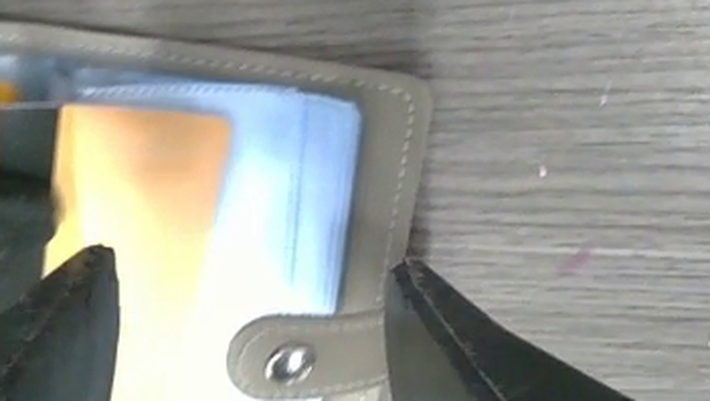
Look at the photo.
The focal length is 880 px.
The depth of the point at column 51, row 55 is 187 millimetres.
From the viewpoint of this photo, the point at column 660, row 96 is 179 millimetres away.
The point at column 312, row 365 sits 176 millimetres from the camera.
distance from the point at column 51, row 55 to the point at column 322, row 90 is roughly 61 millimetres
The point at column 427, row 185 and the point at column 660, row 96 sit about 50 millimetres from each other.
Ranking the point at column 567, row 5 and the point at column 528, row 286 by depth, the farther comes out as the point at column 528, row 286.
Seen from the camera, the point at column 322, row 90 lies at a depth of 183 millimetres.
